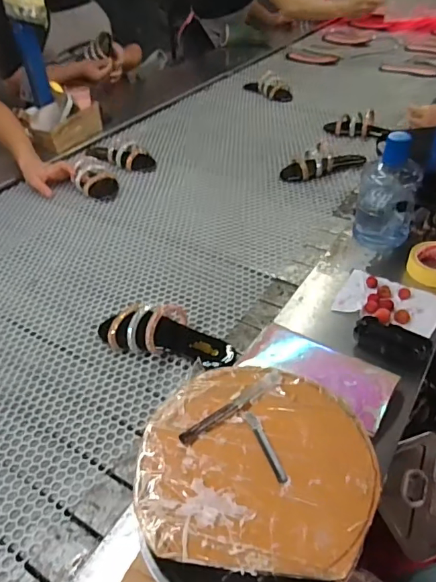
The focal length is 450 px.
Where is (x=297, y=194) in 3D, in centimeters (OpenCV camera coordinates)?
(19.1, -23.0, 109.0)

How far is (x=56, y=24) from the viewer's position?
174.0 centimetres

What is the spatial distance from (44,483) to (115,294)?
1.184 ft

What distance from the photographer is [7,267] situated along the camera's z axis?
91.2 centimetres

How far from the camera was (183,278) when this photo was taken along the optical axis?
0.86m

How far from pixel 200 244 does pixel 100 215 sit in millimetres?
259

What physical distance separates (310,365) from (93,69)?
4.655 feet

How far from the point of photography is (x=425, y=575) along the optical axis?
0.51 metres

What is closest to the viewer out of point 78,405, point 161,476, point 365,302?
point 161,476

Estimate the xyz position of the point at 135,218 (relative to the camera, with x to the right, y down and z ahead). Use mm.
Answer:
(-184, -162, 1031)

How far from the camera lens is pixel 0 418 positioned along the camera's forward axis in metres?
0.64

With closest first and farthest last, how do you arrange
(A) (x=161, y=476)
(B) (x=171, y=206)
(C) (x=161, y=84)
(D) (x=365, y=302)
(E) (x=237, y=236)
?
(A) (x=161, y=476) < (D) (x=365, y=302) < (E) (x=237, y=236) < (B) (x=171, y=206) < (C) (x=161, y=84)

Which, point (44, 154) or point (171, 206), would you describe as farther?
point (44, 154)

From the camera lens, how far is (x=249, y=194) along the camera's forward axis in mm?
1106

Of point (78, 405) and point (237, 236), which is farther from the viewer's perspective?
point (237, 236)

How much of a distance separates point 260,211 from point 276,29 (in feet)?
5.23

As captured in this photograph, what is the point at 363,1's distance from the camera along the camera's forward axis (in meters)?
1.73

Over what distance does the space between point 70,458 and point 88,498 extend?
0.07m

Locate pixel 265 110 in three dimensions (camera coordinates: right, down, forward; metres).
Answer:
(0.158, -0.593, 1.527)

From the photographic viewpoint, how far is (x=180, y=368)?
2.305 feet

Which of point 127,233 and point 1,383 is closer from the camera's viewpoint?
point 1,383

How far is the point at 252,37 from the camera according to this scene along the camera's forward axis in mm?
2052

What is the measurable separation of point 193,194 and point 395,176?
48.9 cm
